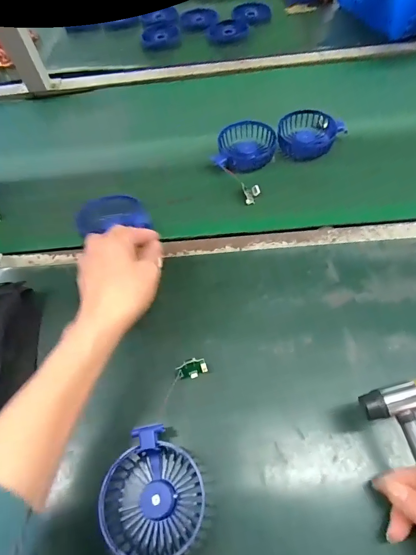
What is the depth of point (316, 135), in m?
0.55
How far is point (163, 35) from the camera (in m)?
0.77
